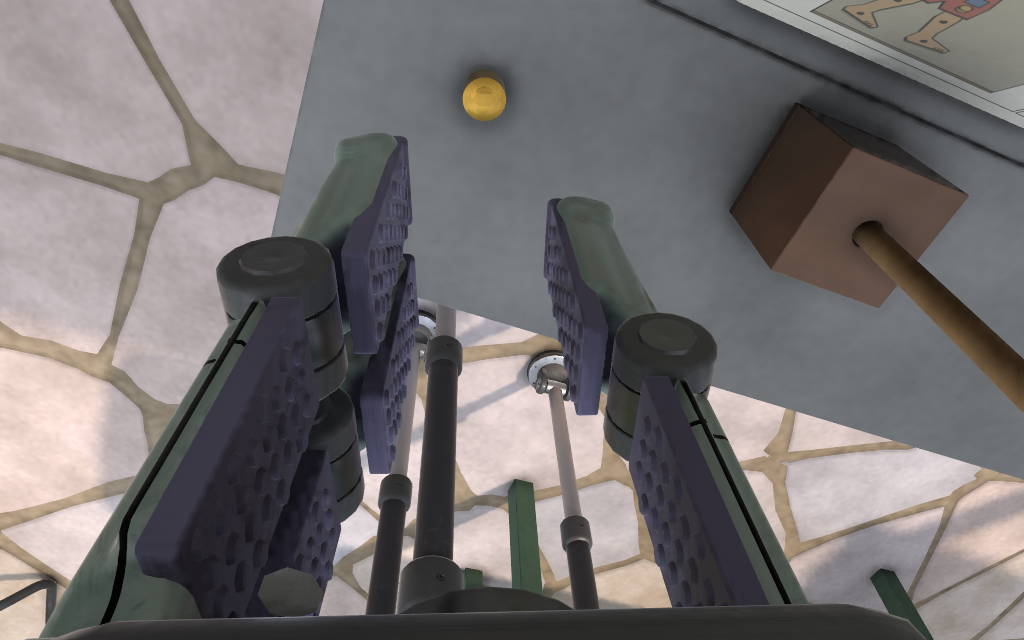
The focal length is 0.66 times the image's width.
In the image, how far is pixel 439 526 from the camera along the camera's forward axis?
599 millimetres

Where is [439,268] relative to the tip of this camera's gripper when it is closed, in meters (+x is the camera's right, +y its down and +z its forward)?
(-0.022, -0.012, 0.137)

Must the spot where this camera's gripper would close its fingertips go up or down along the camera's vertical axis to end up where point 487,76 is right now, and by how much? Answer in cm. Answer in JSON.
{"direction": "up", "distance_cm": 7.0}

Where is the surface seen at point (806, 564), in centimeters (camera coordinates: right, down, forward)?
(73.7, 61.1, 172.3)

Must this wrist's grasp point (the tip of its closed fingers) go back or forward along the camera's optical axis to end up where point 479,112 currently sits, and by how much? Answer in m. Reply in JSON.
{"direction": "forward", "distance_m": 0.091}

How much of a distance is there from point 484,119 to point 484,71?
15 millimetres

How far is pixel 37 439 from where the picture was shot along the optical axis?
139.0cm

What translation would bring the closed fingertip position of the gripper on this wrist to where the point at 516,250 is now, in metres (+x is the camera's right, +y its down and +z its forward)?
(0.008, -0.019, 0.134)

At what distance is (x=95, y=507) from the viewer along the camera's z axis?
150.6 centimetres

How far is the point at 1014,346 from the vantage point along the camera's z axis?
303mm

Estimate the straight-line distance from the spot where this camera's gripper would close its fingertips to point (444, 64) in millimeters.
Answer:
122

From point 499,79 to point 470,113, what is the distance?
0.048ft

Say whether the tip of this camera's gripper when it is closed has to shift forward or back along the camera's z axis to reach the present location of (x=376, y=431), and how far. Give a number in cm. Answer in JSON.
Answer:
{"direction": "back", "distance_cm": 1.9}

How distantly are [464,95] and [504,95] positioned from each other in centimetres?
1.3

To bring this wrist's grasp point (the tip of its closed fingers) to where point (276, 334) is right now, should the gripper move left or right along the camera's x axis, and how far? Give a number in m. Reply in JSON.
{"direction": "left", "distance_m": 0.021}

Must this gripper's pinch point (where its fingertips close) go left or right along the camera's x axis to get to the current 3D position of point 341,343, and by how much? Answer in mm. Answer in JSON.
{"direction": "left", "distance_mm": 18}

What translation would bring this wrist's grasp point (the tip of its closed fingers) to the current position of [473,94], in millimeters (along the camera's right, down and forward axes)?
(-6, -64, 88)

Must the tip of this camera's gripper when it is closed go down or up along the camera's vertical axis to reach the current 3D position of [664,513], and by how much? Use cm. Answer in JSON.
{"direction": "down", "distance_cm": 3.1}

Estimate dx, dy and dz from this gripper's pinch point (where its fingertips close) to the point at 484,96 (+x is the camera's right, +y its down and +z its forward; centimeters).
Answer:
(-0.3, -6.4, 8.8)

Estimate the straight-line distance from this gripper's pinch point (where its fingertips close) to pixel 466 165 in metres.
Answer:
0.124
